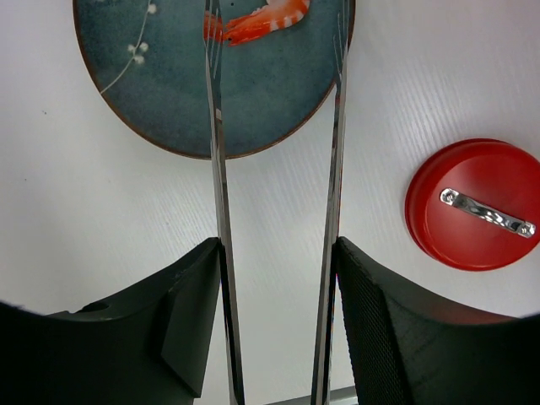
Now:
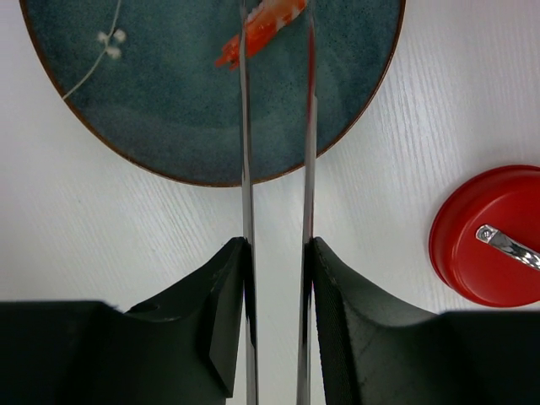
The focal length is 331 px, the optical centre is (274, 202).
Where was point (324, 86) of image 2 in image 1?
[299, 75]
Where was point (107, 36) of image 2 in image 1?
[135, 47]
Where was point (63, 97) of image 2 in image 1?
[101, 92]
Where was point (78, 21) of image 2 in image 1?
[114, 37]
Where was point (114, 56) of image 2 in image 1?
[139, 62]
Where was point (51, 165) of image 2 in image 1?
[90, 152]
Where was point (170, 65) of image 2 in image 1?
[180, 66]
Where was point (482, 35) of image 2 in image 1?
[428, 29]
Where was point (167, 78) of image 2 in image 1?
[178, 77]
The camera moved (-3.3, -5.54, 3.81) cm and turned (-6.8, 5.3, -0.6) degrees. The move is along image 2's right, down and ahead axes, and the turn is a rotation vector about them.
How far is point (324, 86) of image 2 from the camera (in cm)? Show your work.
Match in image 1: (299, 75)
Lens distortion: small
Corrected for the turn = (299, 75) rotated by (6.8, -5.3, 0.6) degrees = (270, 28)
Shift in y = 28 - 86 = -58 px
Pixels from centre = 28 - 202 = -174 px
Depth = (focal length * move down - pixels from centre * move ahead) / shift = (331 * (-5.54) - (-174) * 3.81) / (-58) = (-1833.74 - (-662.94)) / (-58) = -1170.8 / (-58) = 20.2 cm
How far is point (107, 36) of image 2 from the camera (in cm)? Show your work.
Match in image 1: (135, 47)
Lens distortion: small
Corrected for the turn = (135, 47) rotated by (6.8, -5.3, 0.6) degrees = (88, -15)
Shift in y = -15 - 36 = -51 px
Pixels from centre = -15 - 202 = -217 px
Depth = (focal length * move down - pixels from centre * move ahead) / shift = (331 * (-5.54) - (-217) * 3.81) / (-51) = (-1833.74 - (-826.77)) / (-51) = -1006.97 / (-51) = 19.7 cm
